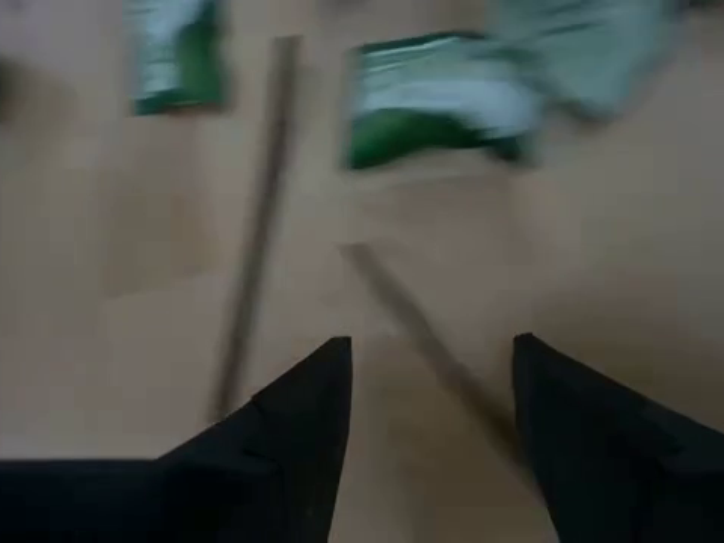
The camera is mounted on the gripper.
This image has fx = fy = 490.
| gripper lateral delta to the thin dark stick at <255, 227> (millimetres) | 47 to the left |
| EE vertical move in image to aim at the thin dark stick at <255, 227> | up |
| forward gap from fingertips along the gripper's pointing direction to the green-and-white printed wrappers at <435, 98> (millimetres) | 20 |
